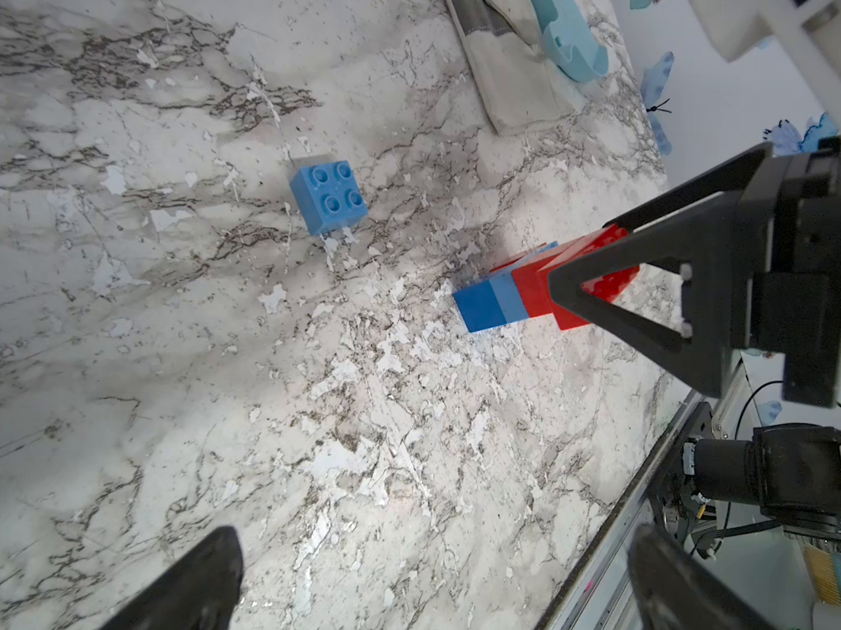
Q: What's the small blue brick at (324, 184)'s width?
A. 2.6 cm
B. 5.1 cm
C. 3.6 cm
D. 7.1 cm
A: C. 3.6 cm
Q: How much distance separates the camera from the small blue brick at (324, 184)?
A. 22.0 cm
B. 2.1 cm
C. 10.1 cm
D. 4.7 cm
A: A. 22.0 cm
